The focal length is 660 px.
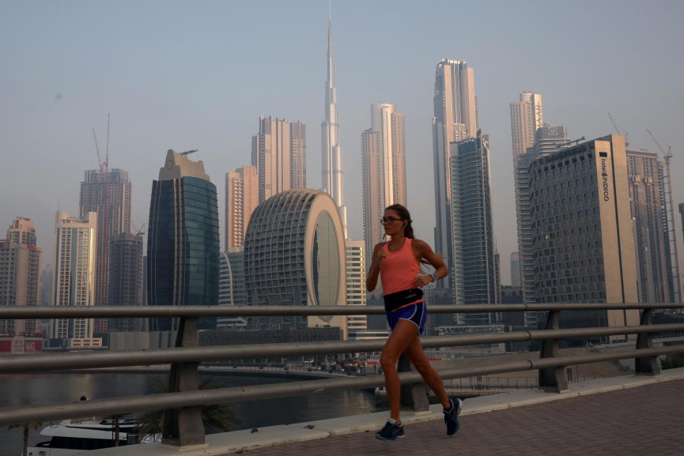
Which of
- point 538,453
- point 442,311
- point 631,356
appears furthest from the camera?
point 631,356

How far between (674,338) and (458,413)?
8.92 metres

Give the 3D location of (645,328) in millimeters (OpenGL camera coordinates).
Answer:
(3804, -1260, -8290)

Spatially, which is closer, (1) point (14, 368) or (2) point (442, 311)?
(1) point (14, 368)

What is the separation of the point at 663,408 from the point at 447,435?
254 cm

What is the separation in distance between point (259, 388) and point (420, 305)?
1.51m

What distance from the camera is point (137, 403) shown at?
429 centimetres

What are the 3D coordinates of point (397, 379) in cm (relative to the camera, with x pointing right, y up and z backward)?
(45, -122, -532)

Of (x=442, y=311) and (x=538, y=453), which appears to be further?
(x=442, y=311)

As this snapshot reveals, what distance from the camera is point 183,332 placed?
481cm

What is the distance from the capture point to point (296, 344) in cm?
521

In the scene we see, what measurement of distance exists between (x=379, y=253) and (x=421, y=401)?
158 centimetres

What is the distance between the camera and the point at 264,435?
5195 millimetres

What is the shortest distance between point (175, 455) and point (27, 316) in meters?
1.38

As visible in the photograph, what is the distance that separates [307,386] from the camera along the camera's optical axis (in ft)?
17.2

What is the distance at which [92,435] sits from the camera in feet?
135

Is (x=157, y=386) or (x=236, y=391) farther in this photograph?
(x=157, y=386)

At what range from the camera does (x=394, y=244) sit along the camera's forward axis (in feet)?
18.8

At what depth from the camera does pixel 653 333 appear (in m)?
8.34

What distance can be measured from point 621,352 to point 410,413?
11.2ft

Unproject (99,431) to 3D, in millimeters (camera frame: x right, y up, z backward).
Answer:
(-15113, -12661, -41062)

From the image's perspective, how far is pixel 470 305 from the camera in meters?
6.31

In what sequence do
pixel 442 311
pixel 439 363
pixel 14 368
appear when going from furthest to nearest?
pixel 439 363, pixel 442 311, pixel 14 368
